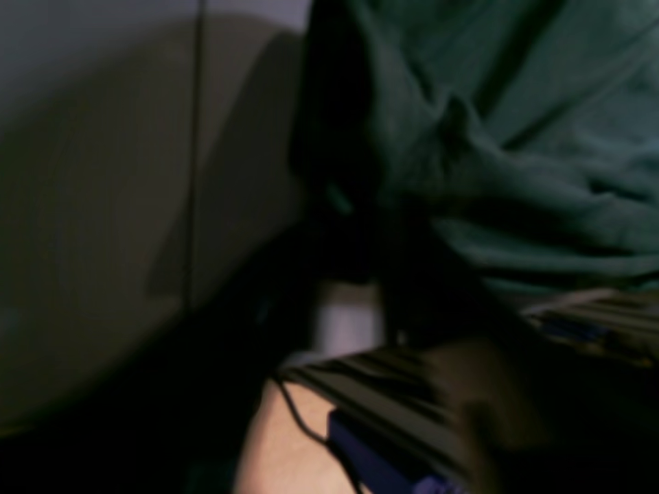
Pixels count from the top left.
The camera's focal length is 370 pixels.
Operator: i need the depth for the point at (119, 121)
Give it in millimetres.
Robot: 88 mm.
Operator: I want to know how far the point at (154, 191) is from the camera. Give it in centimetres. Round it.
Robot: It's 9 cm away.
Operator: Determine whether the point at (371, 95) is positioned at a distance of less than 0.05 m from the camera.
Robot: No
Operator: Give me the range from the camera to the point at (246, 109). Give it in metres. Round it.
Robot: Roughly 0.10 m from the viewpoint.
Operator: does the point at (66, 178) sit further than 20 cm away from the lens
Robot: No
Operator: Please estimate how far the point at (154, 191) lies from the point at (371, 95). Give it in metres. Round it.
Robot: It's about 0.07 m.
